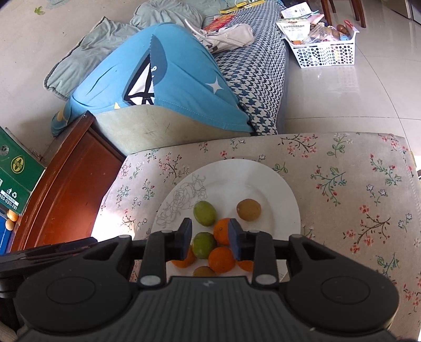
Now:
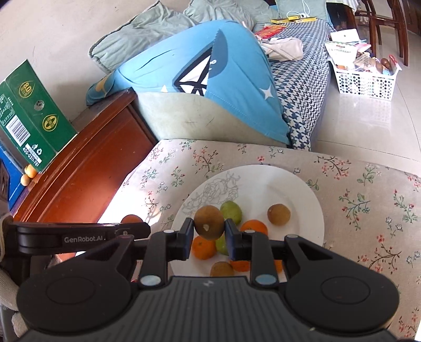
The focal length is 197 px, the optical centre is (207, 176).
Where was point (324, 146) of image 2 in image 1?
[293, 124]
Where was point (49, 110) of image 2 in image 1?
[14, 153]
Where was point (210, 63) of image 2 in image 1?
[152, 70]
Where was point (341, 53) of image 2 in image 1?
[295, 28]
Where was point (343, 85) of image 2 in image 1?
[303, 59]
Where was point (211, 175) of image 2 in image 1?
[178, 181]
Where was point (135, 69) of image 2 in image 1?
[86, 92]
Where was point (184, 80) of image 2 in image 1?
[132, 92]
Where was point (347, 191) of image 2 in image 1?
[318, 167]
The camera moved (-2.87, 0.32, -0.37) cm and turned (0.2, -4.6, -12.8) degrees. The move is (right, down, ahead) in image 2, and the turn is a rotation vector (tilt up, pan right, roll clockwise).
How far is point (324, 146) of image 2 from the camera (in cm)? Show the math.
Same point in image 1: (293, 124)
Lens distortion: too large to triangulate
Depth by eye ~ 72.1 cm
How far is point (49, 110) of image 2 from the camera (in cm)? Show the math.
Same point in image 1: (14, 153)
Lens distortion: too large to triangulate
Depth by eye ~ 25.8 cm
